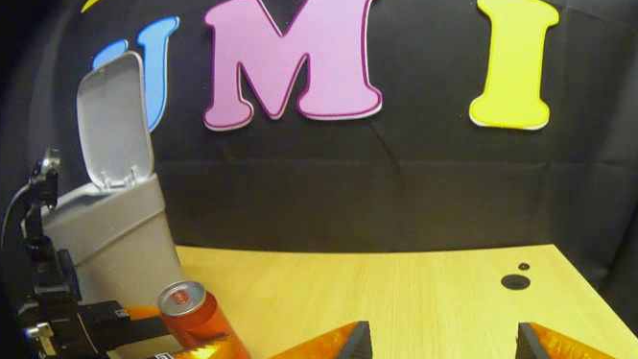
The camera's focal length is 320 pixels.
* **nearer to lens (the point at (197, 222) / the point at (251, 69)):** the point at (251, 69)
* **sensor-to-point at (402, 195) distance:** 21.6 in
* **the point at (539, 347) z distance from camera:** 3.2 in
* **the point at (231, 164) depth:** 23.5 in
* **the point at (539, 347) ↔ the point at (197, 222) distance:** 28.5 in
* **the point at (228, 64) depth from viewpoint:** 20.1 in
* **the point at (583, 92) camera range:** 15.3 in
